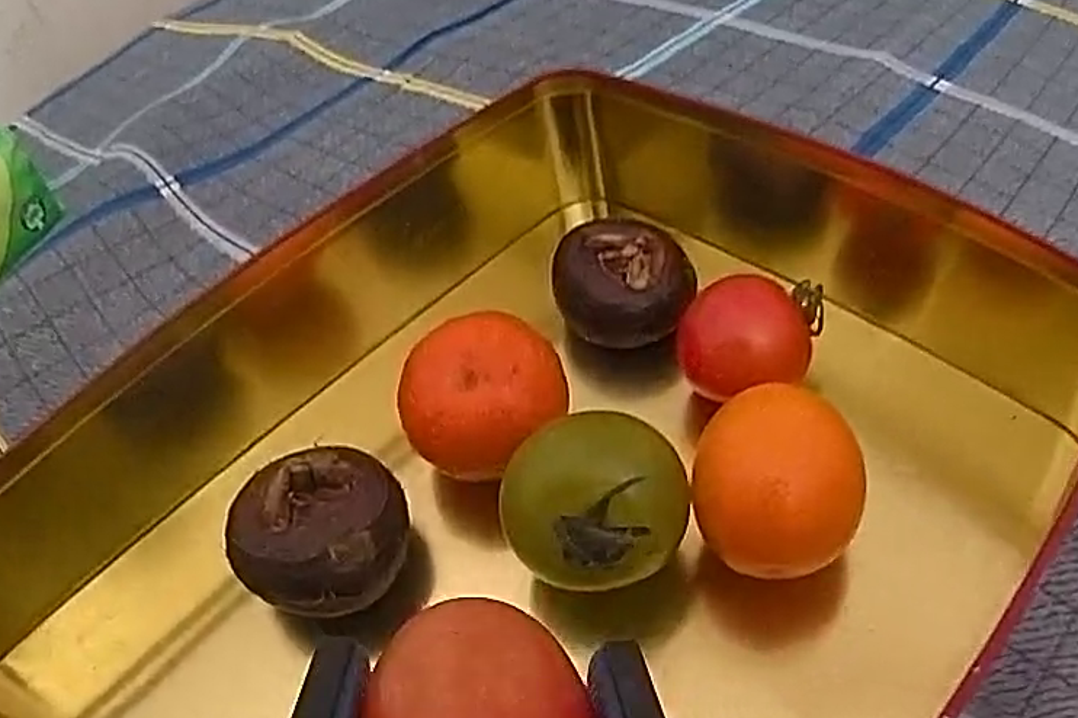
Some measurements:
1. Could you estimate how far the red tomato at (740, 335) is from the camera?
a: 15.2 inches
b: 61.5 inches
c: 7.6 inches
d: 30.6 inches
c
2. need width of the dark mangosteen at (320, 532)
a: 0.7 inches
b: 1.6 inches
b
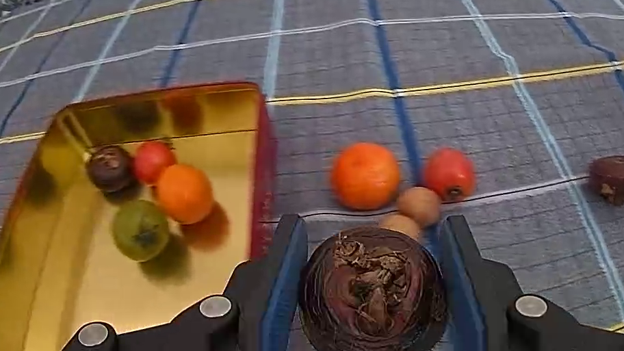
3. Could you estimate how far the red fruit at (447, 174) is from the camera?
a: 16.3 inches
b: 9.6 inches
b
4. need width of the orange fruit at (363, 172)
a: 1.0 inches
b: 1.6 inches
b
